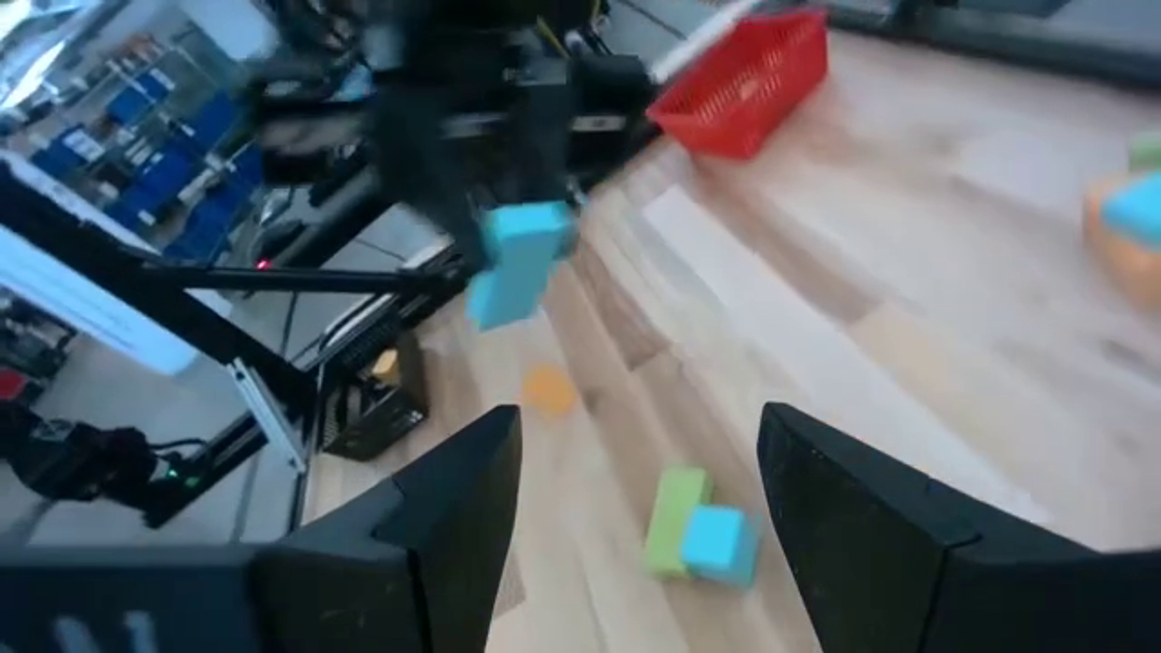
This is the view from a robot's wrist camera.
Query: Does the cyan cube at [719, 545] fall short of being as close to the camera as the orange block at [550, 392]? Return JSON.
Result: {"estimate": "no"}
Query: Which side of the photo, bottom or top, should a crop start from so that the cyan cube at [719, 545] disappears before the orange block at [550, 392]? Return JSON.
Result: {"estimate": "bottom"}
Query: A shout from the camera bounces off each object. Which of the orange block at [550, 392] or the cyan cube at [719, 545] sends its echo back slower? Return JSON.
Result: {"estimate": "the orange block"}
